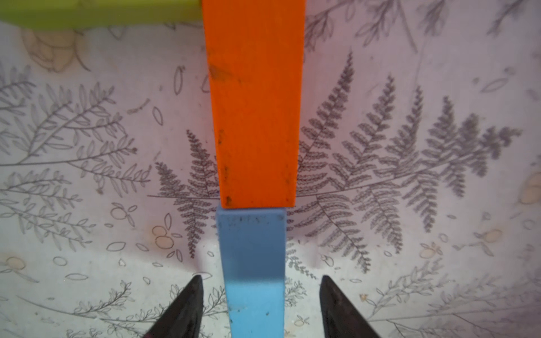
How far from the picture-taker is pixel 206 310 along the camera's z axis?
110mm

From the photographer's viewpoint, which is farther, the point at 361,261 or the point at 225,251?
the point at 361,261

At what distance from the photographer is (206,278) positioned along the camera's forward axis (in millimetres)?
101

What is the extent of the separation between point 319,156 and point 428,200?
0.058m

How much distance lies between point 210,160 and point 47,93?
61 mm

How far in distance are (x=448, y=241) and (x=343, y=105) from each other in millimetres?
90

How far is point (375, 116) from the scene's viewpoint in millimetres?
74

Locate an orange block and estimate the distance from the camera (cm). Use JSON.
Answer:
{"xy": [254, 102], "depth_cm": 5.8}

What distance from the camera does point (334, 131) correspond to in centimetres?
7.6

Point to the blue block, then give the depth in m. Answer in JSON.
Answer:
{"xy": [253, 257], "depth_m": 0.079}

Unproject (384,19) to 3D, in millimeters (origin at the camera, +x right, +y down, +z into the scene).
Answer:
(41, -49, 63)

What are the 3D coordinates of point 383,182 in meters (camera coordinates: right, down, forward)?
(0.054, 0.003, 0.085)

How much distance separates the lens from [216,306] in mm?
109

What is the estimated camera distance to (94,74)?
6.6cm

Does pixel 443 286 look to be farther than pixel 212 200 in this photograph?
Yes

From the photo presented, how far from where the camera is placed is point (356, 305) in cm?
11.2

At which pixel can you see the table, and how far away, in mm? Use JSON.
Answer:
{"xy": [409, 205], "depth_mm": 89}

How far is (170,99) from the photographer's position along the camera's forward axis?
7.0cm

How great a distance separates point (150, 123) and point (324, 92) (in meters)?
0.067

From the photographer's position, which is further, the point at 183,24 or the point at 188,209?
the point at 188,209
